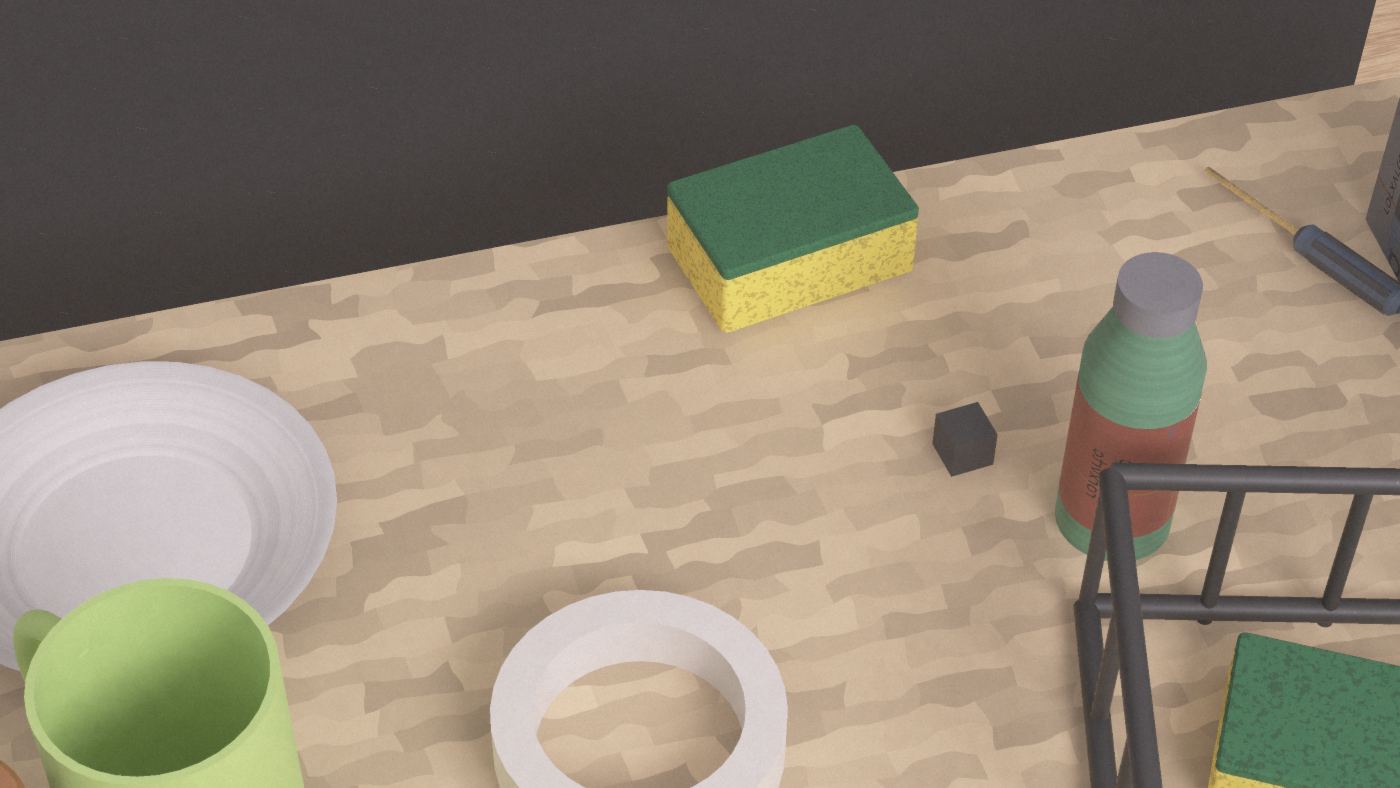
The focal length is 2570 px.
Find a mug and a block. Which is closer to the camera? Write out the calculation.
Mug: at (157, 691), depth ≈ 87.5 cm
Block: at (964, 439), depth ≈ 100.6 cm
Compare the depths: 87.5 < 100.6
Closer: mug
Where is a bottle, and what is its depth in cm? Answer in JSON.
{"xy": [1135, 397], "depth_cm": 92.1}
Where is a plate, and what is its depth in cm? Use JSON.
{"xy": [157, 490], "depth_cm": 100.4}
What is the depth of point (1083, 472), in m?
0.963
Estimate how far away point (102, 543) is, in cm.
98.6
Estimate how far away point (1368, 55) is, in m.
2.611
